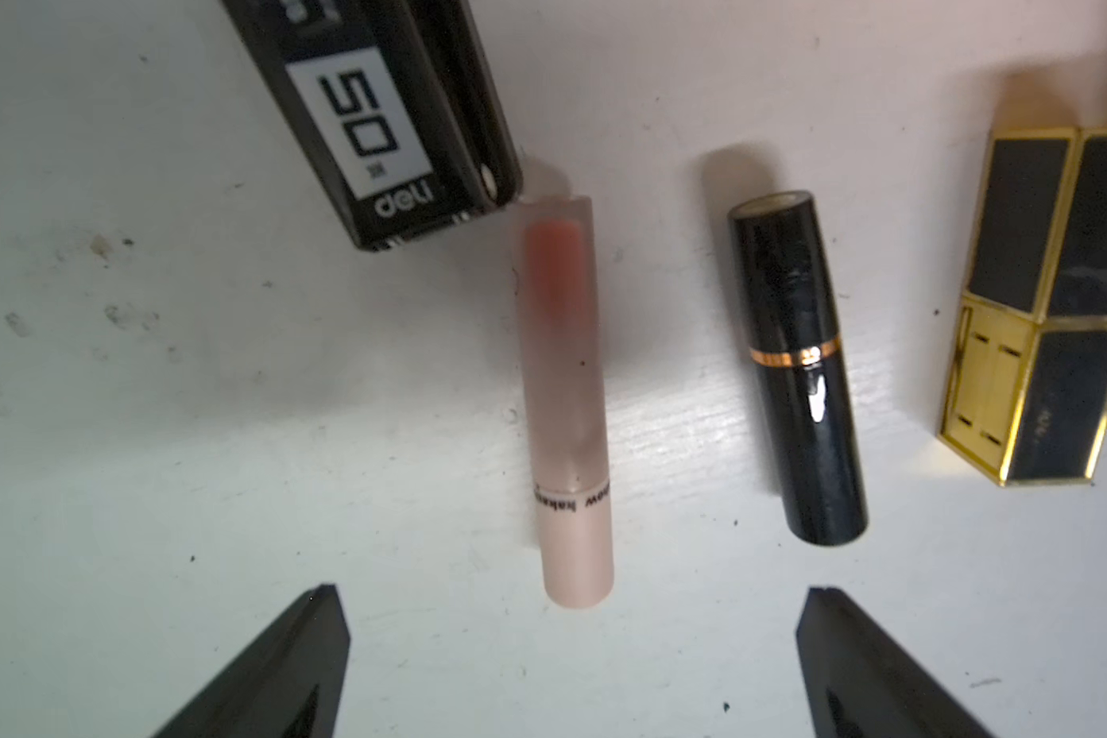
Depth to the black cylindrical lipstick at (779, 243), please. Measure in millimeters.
about 111 millimeters
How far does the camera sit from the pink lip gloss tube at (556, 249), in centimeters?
about 11.0 centimeters
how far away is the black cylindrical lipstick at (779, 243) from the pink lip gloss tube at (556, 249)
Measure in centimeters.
about 4.6 centimeters
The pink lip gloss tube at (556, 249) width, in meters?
about 0.018 meters
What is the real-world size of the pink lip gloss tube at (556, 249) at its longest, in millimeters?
about 97 millimeters
